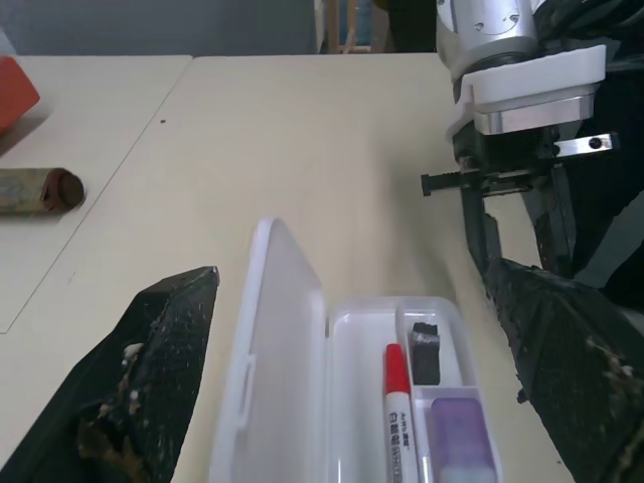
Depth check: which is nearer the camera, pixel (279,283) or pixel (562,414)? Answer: pixel (562,414)
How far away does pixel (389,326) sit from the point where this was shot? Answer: 11 in
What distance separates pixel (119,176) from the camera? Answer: 15 in
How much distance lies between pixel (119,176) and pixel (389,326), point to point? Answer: 12 in
